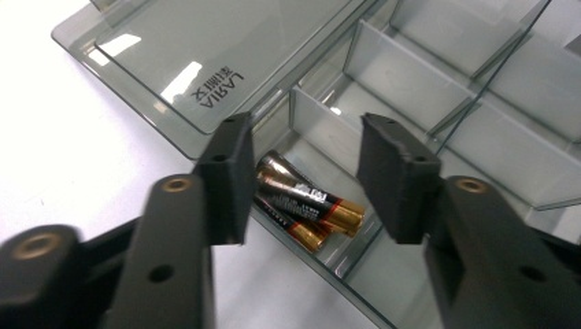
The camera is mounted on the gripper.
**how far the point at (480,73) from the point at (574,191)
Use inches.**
3 in

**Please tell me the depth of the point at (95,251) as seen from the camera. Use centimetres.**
7 cm

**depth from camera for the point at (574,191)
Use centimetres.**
13 cm

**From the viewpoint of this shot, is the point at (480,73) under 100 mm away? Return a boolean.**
false

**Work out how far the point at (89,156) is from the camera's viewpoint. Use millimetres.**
160 mm

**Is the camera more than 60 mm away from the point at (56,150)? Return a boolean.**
true

